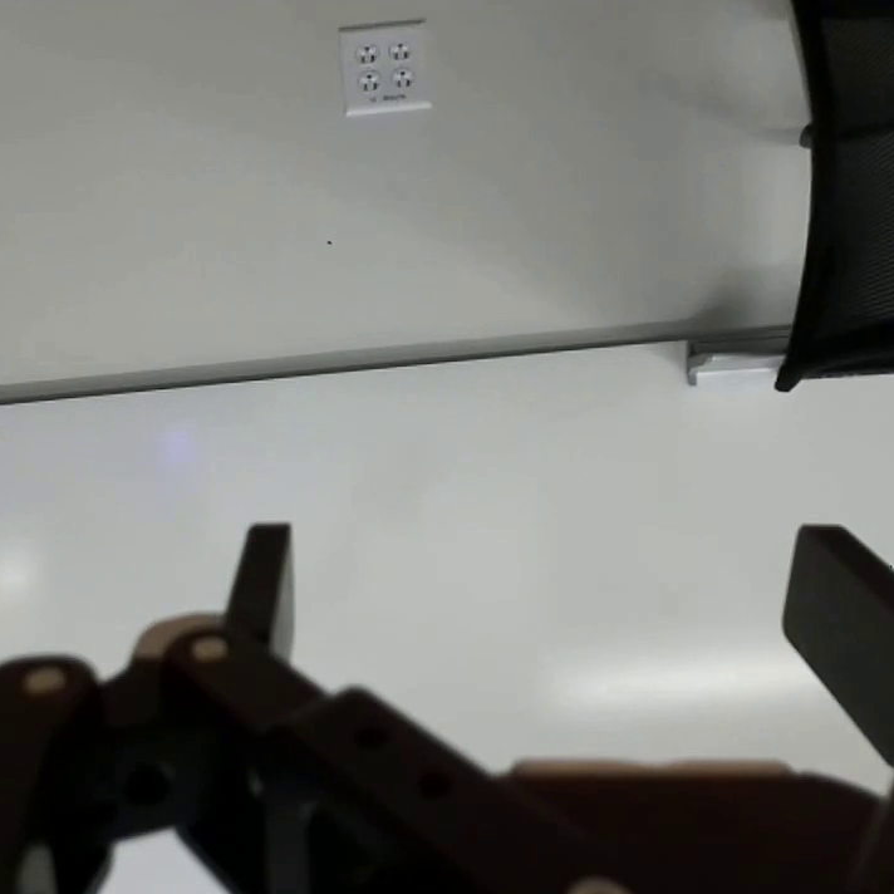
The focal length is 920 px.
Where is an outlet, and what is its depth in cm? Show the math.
Location: (387, 60)
Edges: (343, 72), (430, 64)
Size in the image = √((430 − 343)² + (72 − 64)²) = 87 px
Actual size ≈ 11.4 cm
Depth = focal length × actual size / size in the image = 920 × 11.4 / 87 = 120.6 cm
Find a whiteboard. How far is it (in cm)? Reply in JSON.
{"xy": [543, 506], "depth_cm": 122.8}
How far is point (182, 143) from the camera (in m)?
1.211
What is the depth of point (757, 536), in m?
1.219
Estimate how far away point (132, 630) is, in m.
1.250
